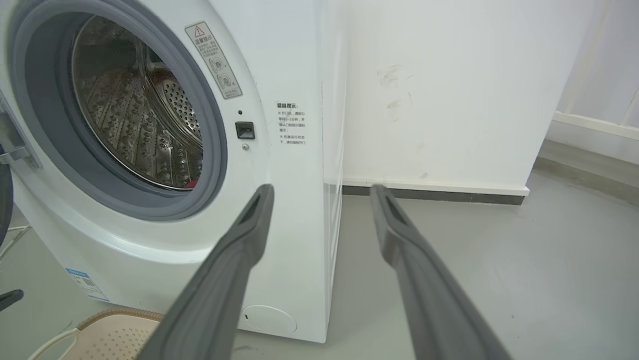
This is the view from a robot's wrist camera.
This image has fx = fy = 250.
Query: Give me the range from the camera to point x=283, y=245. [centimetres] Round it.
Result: 37 cm
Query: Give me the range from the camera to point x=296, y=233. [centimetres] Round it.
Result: 36 cm
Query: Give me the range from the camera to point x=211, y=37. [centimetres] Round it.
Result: 26 cm
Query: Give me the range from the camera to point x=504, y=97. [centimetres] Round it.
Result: 77 cm
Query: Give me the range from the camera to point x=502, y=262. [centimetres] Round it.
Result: 70 cm
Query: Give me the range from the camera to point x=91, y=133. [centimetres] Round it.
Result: 46 cm
